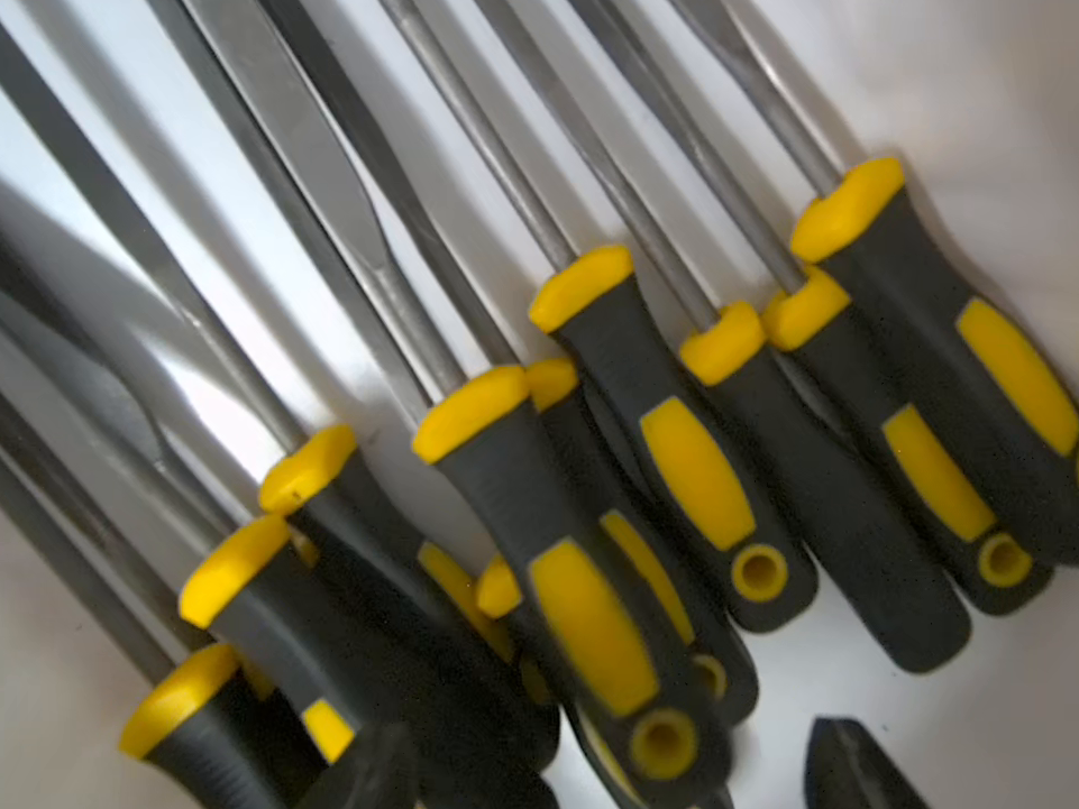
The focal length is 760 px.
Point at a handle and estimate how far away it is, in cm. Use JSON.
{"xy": [1051, 477], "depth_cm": 10.8}
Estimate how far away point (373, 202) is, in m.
0.110
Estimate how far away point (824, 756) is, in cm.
9.0
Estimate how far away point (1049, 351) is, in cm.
12.0
